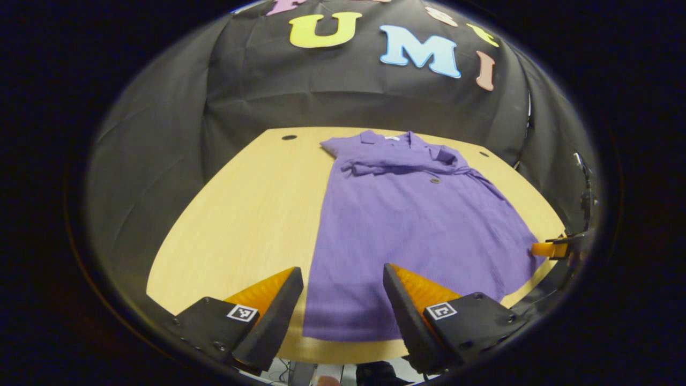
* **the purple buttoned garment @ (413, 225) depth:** 0.254 m.
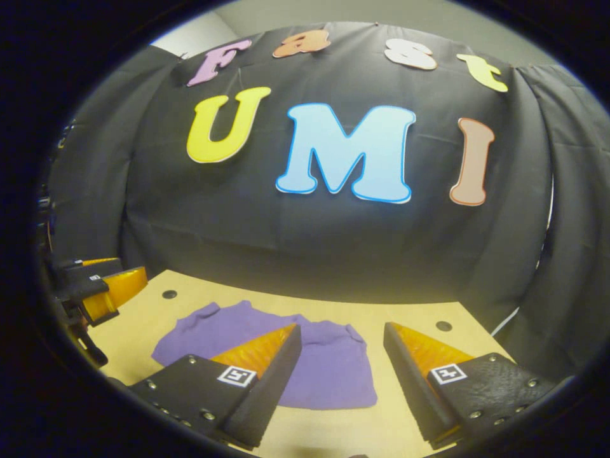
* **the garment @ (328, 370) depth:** 0.289 m.
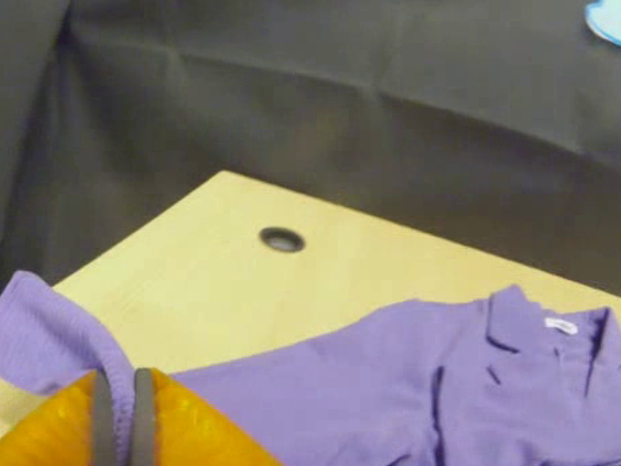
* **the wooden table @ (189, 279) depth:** 0.435 m.
